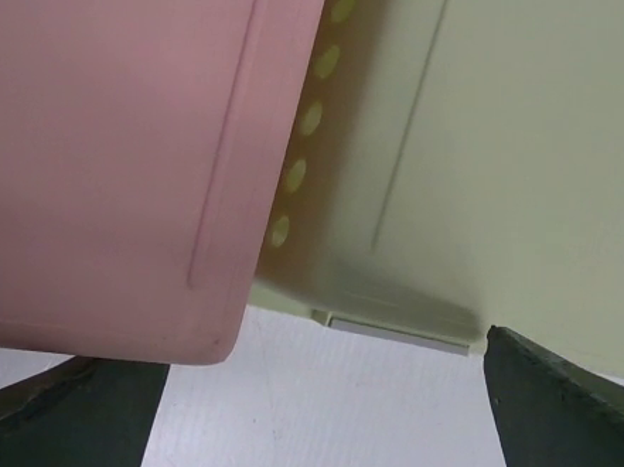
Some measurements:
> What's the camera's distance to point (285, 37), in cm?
10.9 centimeters
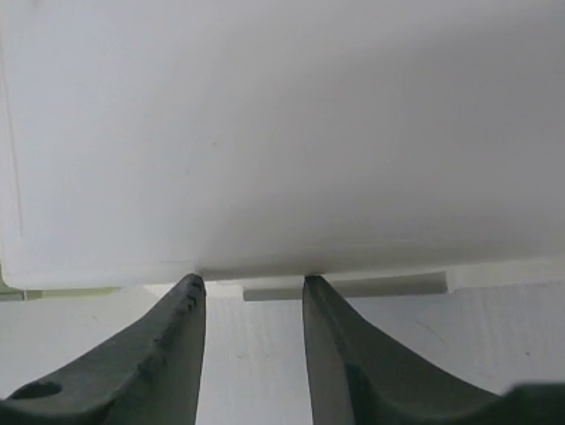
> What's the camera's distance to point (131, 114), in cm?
15.8 centimeters
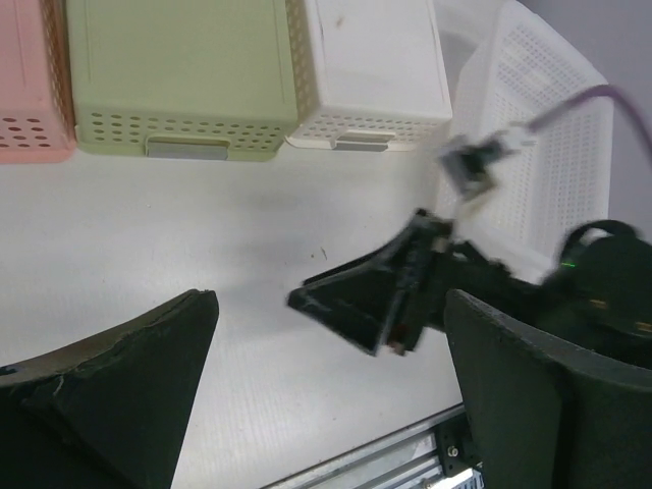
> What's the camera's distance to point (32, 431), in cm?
6.2 centimeters
